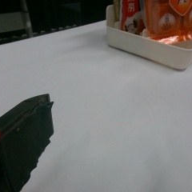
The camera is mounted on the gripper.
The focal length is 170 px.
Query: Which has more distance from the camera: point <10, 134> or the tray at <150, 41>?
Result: The tray at <150, 41>.
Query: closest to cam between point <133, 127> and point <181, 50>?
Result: Point <133, 127>.
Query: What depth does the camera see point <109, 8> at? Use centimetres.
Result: 42.4 centimetres.
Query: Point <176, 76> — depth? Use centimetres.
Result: 33.7 centimetres.
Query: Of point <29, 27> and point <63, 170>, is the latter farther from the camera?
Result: No.
